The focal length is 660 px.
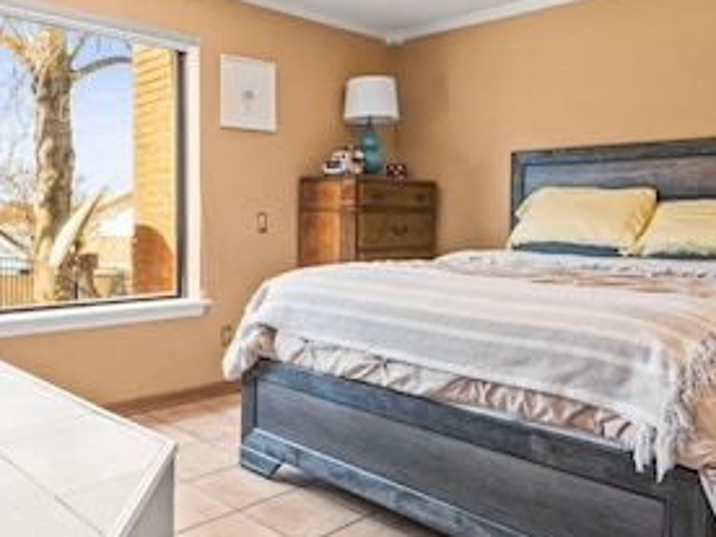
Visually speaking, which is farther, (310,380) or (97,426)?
(310,380)

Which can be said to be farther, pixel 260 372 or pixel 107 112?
pixel 107 112

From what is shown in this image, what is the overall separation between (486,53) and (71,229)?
2.84 m

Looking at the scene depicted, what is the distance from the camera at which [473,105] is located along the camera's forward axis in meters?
4.49

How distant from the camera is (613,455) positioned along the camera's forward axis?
1.81 meters

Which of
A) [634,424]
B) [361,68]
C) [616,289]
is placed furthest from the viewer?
[361,68]

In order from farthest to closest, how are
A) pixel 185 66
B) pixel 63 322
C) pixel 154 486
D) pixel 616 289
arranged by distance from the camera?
pixel 185 66, pixel 63 322, pixel 616 289, pixel 154 486

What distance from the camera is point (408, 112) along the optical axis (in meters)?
4.84

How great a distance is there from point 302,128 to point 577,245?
1.80m

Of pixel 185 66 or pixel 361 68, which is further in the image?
pixel 361 68

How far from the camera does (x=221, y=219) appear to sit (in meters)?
3.83

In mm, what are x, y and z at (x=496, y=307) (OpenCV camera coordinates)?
(396, 109, 2098)

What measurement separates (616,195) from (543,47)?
1.09 meters

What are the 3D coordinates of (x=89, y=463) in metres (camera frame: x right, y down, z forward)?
(-0.65, 0.46, 1.53)

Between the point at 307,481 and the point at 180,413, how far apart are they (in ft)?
3.59

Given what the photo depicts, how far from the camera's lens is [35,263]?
11.1 feet

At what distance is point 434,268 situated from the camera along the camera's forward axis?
3.04 metres

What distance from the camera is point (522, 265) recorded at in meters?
3.26

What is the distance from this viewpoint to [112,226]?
372cm

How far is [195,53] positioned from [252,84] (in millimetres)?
431

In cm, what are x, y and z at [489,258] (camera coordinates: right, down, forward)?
(61, -6, 344)

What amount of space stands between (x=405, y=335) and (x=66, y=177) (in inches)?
91.0

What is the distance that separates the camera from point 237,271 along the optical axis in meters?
3.95
